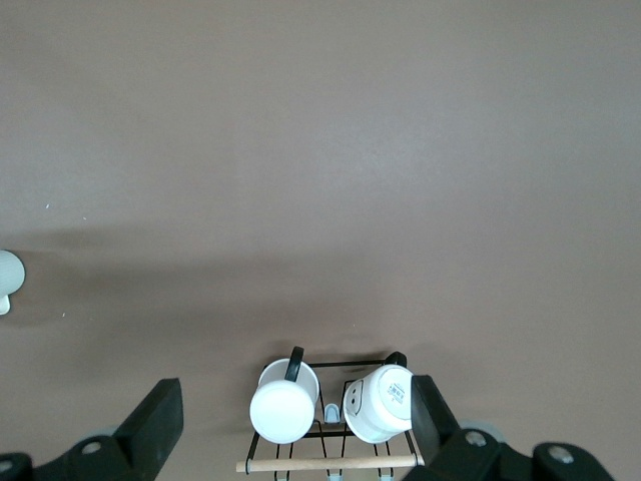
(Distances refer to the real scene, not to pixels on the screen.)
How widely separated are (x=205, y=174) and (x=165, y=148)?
0.249 feet

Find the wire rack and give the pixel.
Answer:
(330, 422)

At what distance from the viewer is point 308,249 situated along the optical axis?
2.095 ft

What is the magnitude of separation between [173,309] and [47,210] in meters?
0.262

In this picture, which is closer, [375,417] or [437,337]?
[375,417]

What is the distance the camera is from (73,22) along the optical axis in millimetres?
595

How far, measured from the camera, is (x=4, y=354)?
0.669m

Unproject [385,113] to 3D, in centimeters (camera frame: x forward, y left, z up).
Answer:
(60.8, -9.8, 20.2)

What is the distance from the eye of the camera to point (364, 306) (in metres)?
0.650

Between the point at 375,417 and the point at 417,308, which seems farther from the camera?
the point at 417,308

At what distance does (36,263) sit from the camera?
2.121 ft

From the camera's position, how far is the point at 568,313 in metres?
0.648

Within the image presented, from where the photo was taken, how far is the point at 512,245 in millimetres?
634

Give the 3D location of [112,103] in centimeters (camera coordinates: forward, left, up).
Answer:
(61.1, 33.4, 22.0)

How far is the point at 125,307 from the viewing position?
0.655 m

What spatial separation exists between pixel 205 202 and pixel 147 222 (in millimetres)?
103

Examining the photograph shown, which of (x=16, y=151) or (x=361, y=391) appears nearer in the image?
(x=361, y=391)

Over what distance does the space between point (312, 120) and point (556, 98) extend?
383mm
